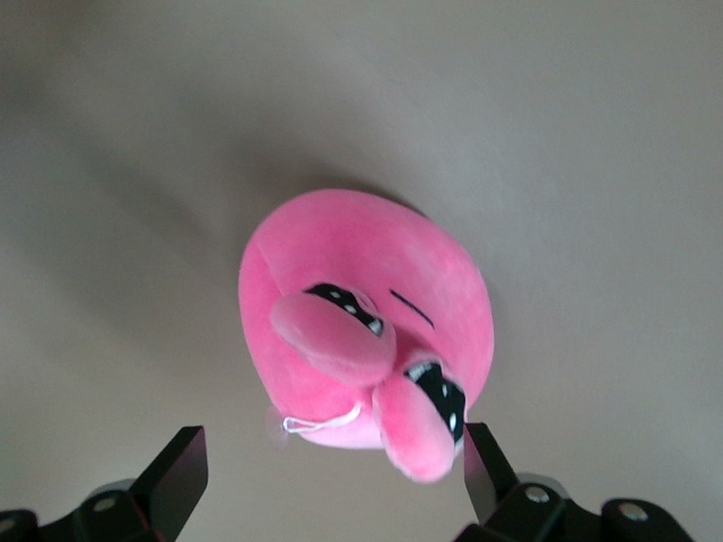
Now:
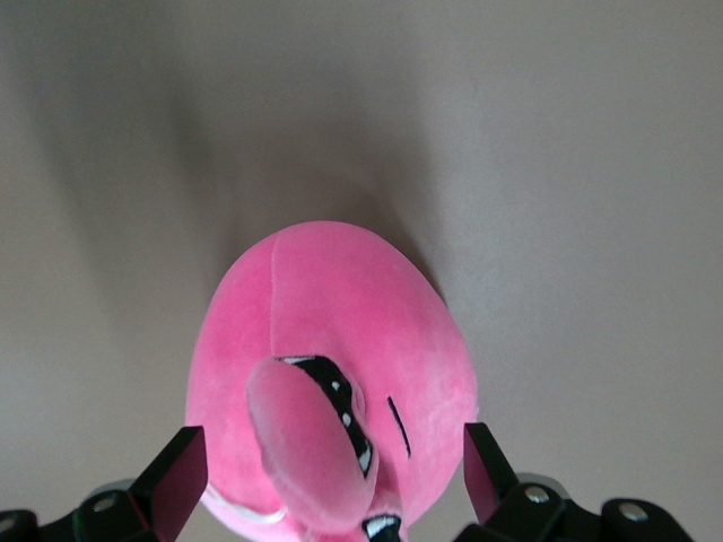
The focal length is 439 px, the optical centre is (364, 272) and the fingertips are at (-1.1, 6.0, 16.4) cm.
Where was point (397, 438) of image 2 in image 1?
[413, 316]
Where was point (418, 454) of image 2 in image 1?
[441, 322]
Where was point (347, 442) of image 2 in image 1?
[355, 321]
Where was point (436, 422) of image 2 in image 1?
[443, 293]
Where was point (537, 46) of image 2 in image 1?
out of view
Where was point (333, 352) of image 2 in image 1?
[329, 278]
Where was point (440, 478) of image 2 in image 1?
[477, 334]
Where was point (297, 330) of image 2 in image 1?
[296, 278]
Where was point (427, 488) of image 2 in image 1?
[468, 345]
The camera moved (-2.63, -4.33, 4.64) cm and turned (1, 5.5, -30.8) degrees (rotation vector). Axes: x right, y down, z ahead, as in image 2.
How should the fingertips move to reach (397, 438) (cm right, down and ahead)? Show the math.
Same point in image 1: (413, 316)
Lens distortion: small
Without the rotation = (413, 316) rotated by (-1, -5.5, 30.8) degrees = (341, 331)
Parallax in y = 331 - 438 = -107 px
Pixels from centre = 331 - 272 = 59 px
Depth = (focal length * move down - pixels from centre * move ahead) / parallax = (439 * (-4.33) - 59 * 4.64) / (-107) = (-1900.87 - 273.76) / (-107) = -2174.63 / (-107) = 20.3 cm
Right of the camera = (x - centre x) * depth / focal length = (397 - 364) * 20.3 / 439 = 1.5 cm
Down from the camera = (y - centre y) * depth / focal length = (438 - 272) * 20.3 / 439 = 7.7 cm
Offset = (right, down, depth) - fingertips = (1.5, 7.7, 20.3) - (-1.1, 6.0, 16.4) = (2.6, 1.7, 3.9) cm
If I closed now, would that point be between the fingertips? no
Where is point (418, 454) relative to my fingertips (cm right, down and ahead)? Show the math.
Same point in image 1: (441, 322)
Lens distortion: small
Without the rotation = (441, 322) rotated by (-1, -5.5, 30.8) degrees = (362, 350)
Parallax in y = 350 - 454 = -104 px
Pixels from centre = 350 - 272 = 78 px
Depth = (focal length * move down - pixels from centre * move ahead) / parallax = (439 * (-4.33) - 78 * 4.64) / (-104) = (-1900.87 - 361.92) / (-104) = -2262.79 / (-104) = 21.8 cm
Right of the camera = (x - centre x) * depth / focal length = (418 - 364) * 21.8 / 439 = 2.7 cm
Down from the camera = (y - centre y) * depth / focal length = (454 - 272) * 21.8 / 439 = 9.0 cm
Offset = (right, down, depth) - fingertips = (2.7, 9.0, 21.8) - (-1.1, 6.0, 16.4) = (3.8, 3.0, 5.4) cm
If I closed now, would that point be between the fingertips? no
